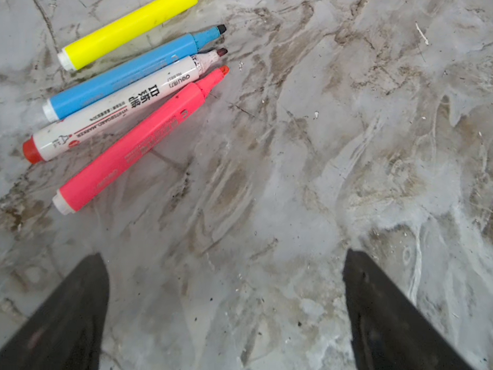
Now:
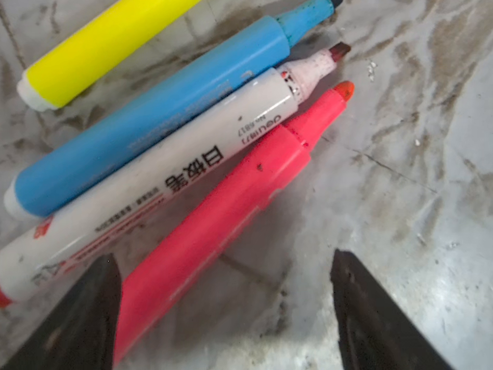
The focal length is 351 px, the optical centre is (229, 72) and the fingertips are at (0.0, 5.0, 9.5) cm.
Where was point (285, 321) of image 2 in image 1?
[187, 189]
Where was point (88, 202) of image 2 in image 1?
[87, 110]
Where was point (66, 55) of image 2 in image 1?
[85, 42]
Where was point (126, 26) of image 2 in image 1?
[116, 32]
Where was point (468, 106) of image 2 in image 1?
[289, 85]
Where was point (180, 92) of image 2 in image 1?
[139, 63]
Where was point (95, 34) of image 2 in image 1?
[100, 34]
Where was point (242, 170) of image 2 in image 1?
[169, 101]
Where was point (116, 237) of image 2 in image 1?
[100, 127]
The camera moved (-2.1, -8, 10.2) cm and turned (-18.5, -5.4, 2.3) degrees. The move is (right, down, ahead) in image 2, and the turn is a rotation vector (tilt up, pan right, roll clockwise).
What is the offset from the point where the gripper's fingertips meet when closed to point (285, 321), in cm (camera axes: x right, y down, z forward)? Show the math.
In image 1: (187, 189)
Lens distortion: small
Without the rotation = (187, 189) rotated by (18.5, 5.4, -2.3) degrees = (224, 72)
Shift in y = 72 − 321 = -249 px
Pixels from centre = 72 − 72 = 0 px
Depth = (focal length × move down − pixels from centre × move ahead) ÷ shift = (351 × (-8) − 0 × 10.2) ÷ (-249) = (-2808 − 0) ÷ (-249) = -2808 ÷ (-249) = 11.3 cm
Right of the camera ≈ 1.8 cm
Down from the camera ≈ 7.5 cm
Offset = (right, down, depth) − fingertips = (1.8, 7.5, 11.3) − (0.0, 5.0, 9.5) = (1.8, 2.5, 1.8) cm
Is that point where the fingertips would close? no
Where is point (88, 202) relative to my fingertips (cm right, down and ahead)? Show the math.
In image 1: (87, 110)
Lens distortion: small
Without the rotation = (87, 110) rotated by (18.5, 5.4, -2.3) degrees = (122, 1)
Shift in y = 1 − 202 = -201 px
Pixels from centre = 1 − 72 = -71 px
Depth = (focal length × move down − pixels from centre × move ahead) ÷ shift = (351 × (-8) − (-71) × 10.2) ÷ (-201) = (-2808 − (-724.2)) ÷ (-201) = -2083.8 ÷ (-201) = 10.4 cm
Right of the camera ≈ -4.2 cm
Down from the camera ≈ 3.6 cm
Offset = (right, down, depth) − fingertips = (-4.2, 3.6, 10.4) − (0.0, 5.0, 9.5) = (-4.2, -1.4, 0.9) cm
Is that point where the fingertips would close? maybe
